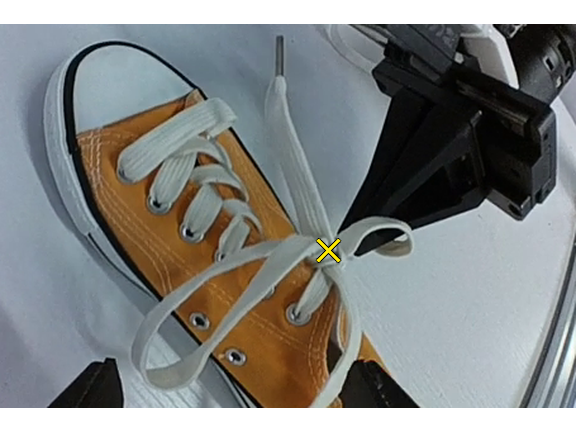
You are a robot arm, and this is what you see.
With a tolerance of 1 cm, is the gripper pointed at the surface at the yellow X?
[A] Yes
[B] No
B
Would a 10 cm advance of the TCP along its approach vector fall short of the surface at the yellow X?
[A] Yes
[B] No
B
